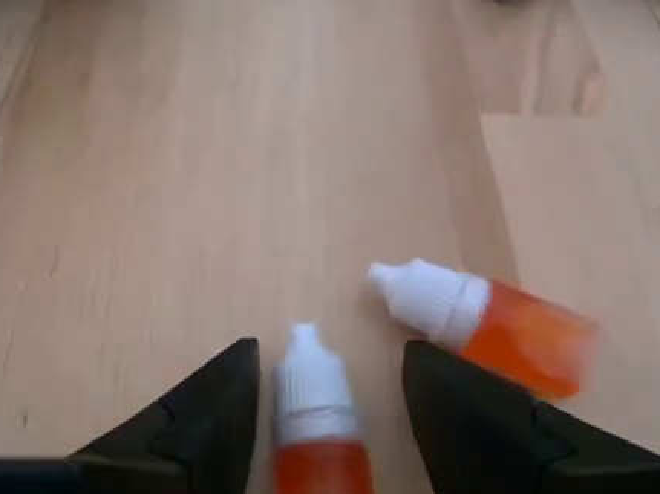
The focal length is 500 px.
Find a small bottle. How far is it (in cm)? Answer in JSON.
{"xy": [323, 487], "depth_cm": 9.2}
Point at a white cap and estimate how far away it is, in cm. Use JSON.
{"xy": [435, 295], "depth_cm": 10.9}
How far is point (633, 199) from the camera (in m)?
0.140
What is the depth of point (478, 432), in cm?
7.3
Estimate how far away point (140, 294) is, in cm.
11.8
